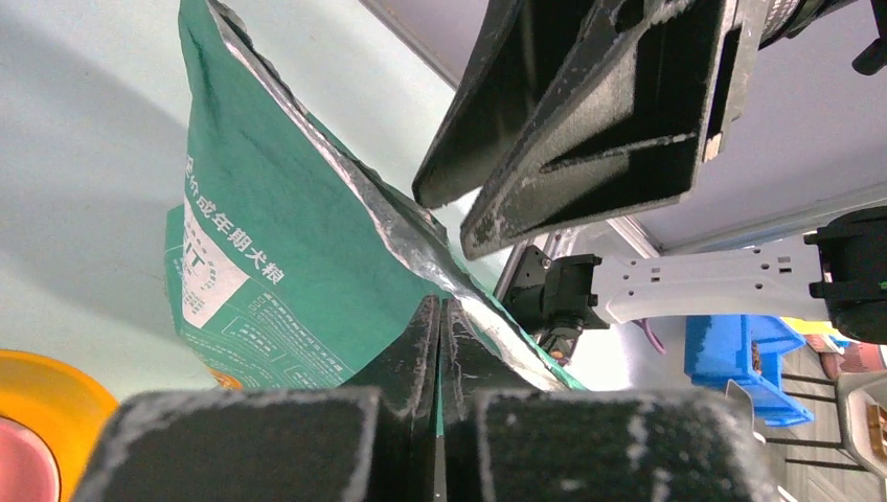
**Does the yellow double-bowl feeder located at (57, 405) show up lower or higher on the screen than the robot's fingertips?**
lower

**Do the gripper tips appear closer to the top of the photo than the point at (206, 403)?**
yes

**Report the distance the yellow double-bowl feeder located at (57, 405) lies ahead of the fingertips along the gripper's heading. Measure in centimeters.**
4.1

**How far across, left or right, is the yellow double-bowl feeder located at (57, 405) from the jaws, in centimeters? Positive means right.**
-28.5

